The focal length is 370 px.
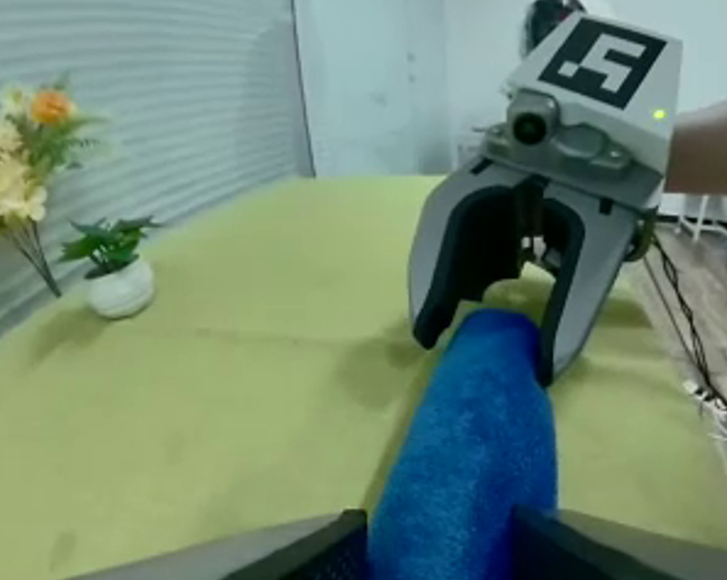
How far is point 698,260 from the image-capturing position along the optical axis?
192.6 cm

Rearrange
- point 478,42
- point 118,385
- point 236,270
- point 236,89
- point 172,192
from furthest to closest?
1. point 478,42
2. point 236,89
3. point 172,192
4. point 236,270
5. point 118,385

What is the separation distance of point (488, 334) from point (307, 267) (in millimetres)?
235

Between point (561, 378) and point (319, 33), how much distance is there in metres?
1.093

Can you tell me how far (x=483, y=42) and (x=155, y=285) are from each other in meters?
2.960

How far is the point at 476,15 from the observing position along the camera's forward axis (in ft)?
7.731

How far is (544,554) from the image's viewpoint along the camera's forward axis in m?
0.068

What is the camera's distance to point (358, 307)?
28.2 cm

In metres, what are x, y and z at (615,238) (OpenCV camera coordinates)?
(0.117, -0.027, 0.149)

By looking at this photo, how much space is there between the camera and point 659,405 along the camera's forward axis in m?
0.151

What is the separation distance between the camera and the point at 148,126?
0.534m

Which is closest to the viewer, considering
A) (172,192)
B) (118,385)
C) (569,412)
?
(569,412)

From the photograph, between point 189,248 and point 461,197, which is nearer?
point 461,197

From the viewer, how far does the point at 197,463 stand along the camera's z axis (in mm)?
167

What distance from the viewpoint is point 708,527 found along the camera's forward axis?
0.292ft

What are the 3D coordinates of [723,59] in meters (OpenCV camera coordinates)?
(2.653, -1.924, 1.828)

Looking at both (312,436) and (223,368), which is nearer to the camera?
(312,436)

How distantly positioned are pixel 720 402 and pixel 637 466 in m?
1.420

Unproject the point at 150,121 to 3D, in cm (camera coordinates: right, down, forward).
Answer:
(-33.4, -26.3, 53.6)

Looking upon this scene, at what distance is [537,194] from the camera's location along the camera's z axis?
7.63 inches

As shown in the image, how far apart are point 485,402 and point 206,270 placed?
1.144 feet

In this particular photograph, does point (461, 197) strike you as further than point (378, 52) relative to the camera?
No

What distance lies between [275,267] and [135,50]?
0.441 meters
